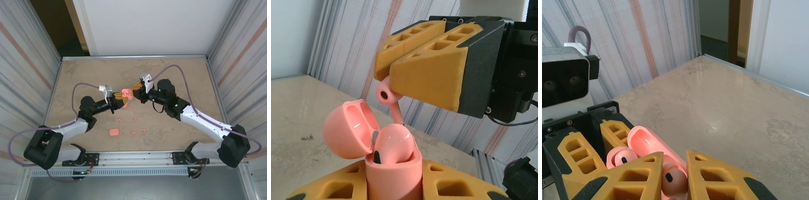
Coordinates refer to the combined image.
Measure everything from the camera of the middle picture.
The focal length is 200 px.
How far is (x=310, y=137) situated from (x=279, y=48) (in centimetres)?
44.9

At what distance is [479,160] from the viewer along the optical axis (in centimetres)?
70.1

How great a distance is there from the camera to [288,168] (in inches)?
14.13

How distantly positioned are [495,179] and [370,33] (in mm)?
662

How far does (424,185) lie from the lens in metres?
0.07

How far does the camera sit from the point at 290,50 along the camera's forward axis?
0.77m

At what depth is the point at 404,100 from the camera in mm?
795

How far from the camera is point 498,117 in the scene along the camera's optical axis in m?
0.15

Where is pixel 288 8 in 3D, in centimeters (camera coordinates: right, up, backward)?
(-41.0, 32.5, -67.2)

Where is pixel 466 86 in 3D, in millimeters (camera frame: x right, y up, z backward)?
(31, 7, -104)

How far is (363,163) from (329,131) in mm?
21

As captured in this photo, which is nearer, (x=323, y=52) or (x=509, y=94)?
(x=509, y=94)

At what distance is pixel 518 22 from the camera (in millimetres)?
138

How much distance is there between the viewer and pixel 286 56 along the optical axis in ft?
2.50

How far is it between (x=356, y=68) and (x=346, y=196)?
2.567 ft

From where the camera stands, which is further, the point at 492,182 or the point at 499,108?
the point at 492,182
